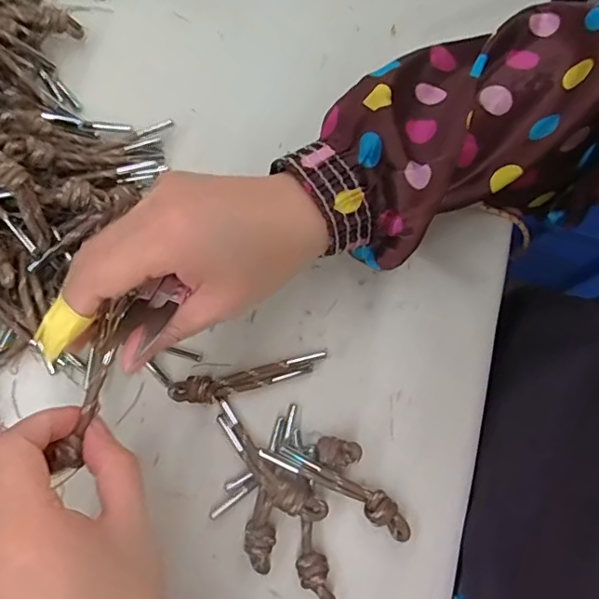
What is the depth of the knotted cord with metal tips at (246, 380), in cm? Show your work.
Endpoints: (167, 390), (325, 358)
Actual span ≈ 9.3 cm
Apparent span = √((325 - 167)² + (390 - 358)²) = 161 px
Focal length ≈ 540 px
Depth = focal length · actual span / apparent span = 540 · 9.3 / 161 = 31.2 cm
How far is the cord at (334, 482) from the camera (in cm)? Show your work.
Endpoints: (259, 449), (408, 540)
Actual span ≈ 9.5 cm
Apparent span = √((408 - 259)² + (540 - 449)²) = 175 px
Depth = focal length · actual span / apparent span = 540 · 9.5 / 175 = 29.3 cm
